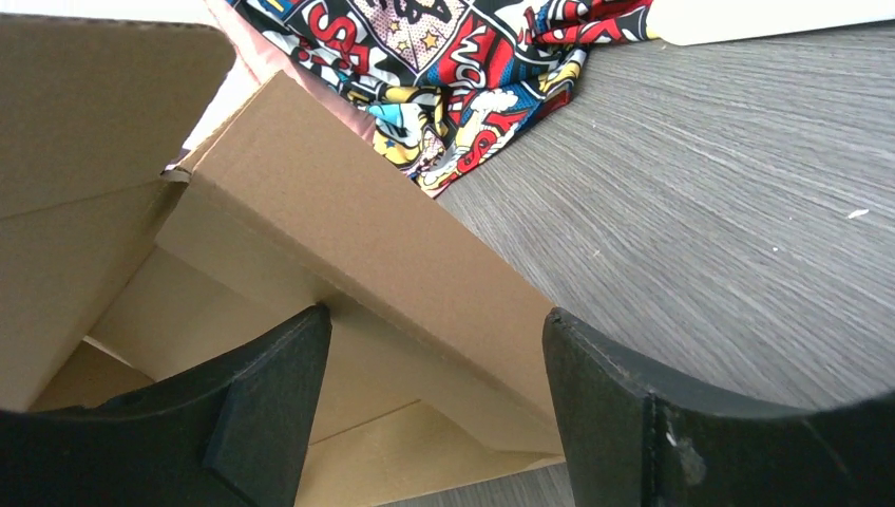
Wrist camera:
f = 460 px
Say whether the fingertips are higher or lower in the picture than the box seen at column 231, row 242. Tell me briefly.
The fingertips are lower in the picture.
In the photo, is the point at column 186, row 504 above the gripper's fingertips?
No.
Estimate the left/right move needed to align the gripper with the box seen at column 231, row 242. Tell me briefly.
5.7cm left, approximately.
